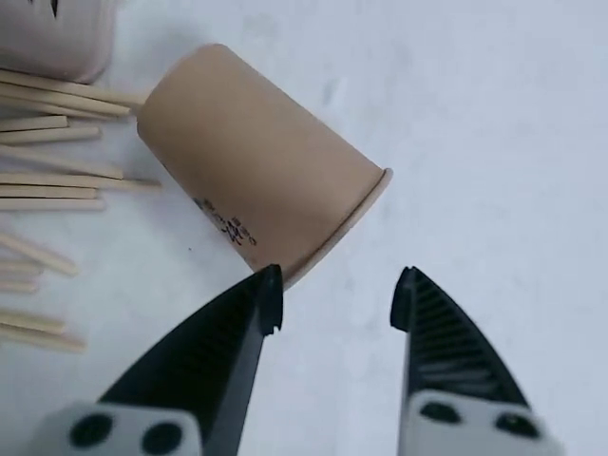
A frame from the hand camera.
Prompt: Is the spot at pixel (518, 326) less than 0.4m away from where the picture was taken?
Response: Yes

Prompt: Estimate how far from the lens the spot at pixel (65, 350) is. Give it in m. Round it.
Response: Roughly 0.22m

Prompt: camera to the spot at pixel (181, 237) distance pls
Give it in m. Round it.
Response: Roughly 0.22m

